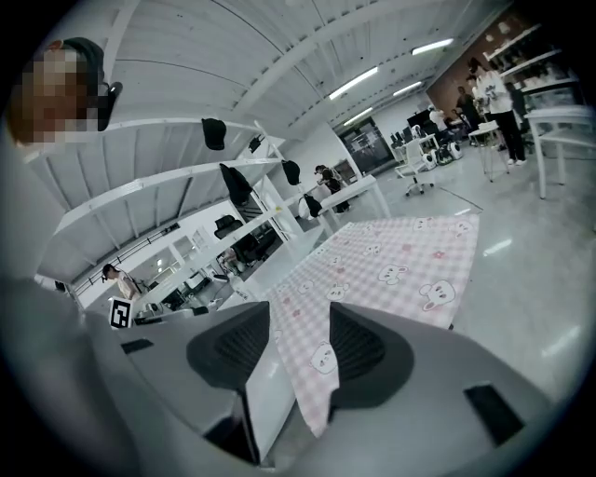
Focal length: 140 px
Query: Which is further into the scene, the spot at pixel (x=382, y=203) or the tablecloth located at (x=392, y=261)?
Options: the tablecloth located at (x=392, y=261) | the spot at pixel (x=382, y=203)
Result: the spot at pixel (x=382, y=203)
Query: Which is further into the scene, the spot at pixel (x=260, y=278) or the spot at pixel (x=307, y=180)?
Options: the spot at pixel (x=307, y=180) | the spot at pixel (x=260, y=278)
Result: the spot at pixel (x=307, y=180)
Query: Which is further into the scene, the spot at pixel (x=252, y=179) or the spot at pixel (x=273, y=240)?
Options: the spot at pixel (x=273, y=240) | the spot at pixel (x=252, y=179)
Result: the spot at pixel (x=273, y=240)
Query: Which is further into the scene, the spot at pixel (x=345, y=292) or the spot at pixel (x=264, y=334)?
Options: the spot at pixel (x=264, y=334) | the spot at pixel (x=345, y=292)
Result: the spot at pixel (x=345, y=292)
